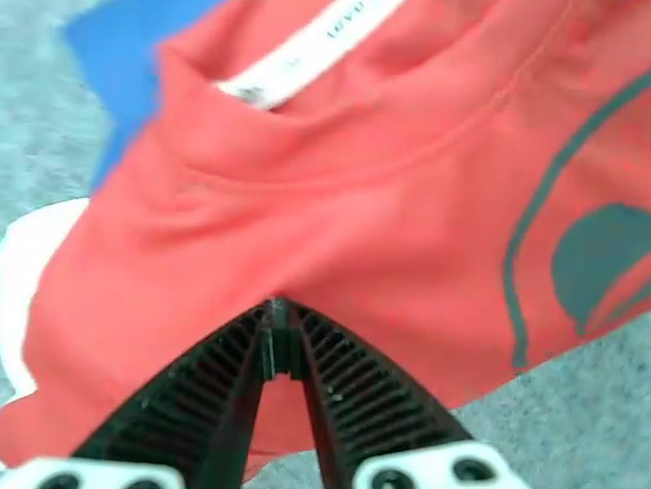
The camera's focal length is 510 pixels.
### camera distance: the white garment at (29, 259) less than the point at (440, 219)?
No

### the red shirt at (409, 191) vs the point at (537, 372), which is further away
In this photo, of the red shirt at (409, 191) and the point at (537, 372), the more distant one is the point at (537, 372).

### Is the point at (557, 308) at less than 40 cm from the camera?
Yes

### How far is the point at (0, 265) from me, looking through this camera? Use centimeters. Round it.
The z-distance from the camera to the point at (0, 265) is 21 cm.

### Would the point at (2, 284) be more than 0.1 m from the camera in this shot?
Yes

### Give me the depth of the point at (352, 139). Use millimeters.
The point at (352, 139) is at a depth of 155 mm.

